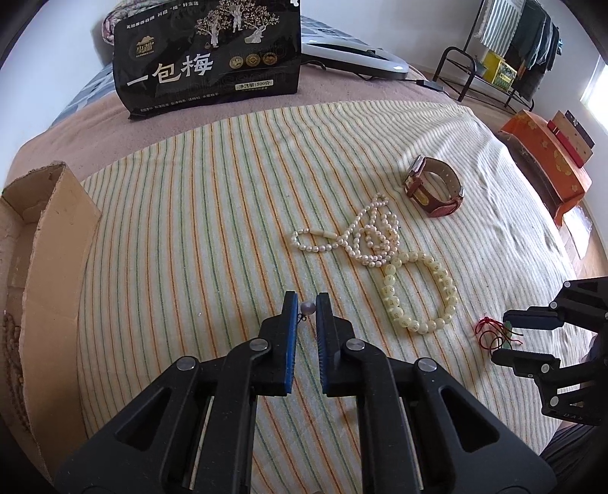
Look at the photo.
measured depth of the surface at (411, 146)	215 mm
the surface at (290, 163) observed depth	186 mm
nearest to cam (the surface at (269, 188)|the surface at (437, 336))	the surface at (437, 336)
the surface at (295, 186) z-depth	175 mm
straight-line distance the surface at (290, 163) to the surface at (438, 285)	149 mm
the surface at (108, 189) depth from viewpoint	158 mm
